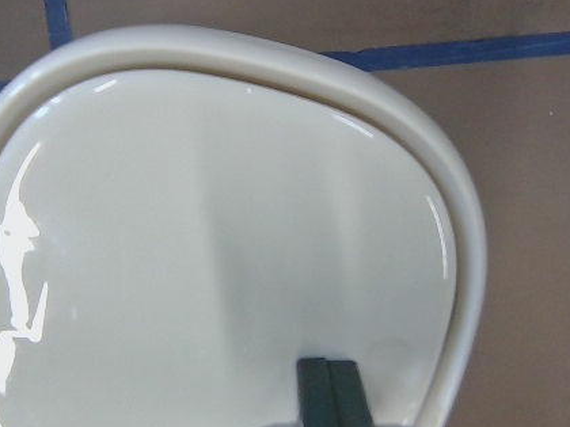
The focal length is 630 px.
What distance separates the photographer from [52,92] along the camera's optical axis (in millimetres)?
141

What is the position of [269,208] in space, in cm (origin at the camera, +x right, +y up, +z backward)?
(-0.4, 0.1, -14.8)

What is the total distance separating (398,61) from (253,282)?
6.00 inches

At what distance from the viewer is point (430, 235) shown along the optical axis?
148mm

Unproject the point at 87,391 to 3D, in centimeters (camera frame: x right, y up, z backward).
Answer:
(-4.9, -4.4, -16.0)

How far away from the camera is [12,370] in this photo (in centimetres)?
15.8

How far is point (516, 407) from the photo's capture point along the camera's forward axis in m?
0.312

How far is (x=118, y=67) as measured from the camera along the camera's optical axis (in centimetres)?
14.0

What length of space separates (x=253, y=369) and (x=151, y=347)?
0.085 feet

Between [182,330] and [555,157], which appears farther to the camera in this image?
[555,157]

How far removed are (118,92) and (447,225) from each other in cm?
8.2

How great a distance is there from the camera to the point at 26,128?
14.2 centimetres

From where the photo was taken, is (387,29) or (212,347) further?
(387,29)

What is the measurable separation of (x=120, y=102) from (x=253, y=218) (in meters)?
0.041

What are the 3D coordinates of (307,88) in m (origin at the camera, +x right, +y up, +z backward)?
(0.005, 0.028, -0.140)

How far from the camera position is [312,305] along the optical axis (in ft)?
0.508

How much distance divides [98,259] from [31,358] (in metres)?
0.031

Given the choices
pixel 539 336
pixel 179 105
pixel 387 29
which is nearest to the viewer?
pixel 179 105

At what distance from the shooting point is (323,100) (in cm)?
14.1

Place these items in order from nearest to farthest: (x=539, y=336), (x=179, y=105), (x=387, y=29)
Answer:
(x=179, y=105) < (x=387, y=29) < (x=539, y=336)

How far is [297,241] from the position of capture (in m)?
0.150

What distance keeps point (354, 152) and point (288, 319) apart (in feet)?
0.146

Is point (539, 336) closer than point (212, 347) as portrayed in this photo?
No
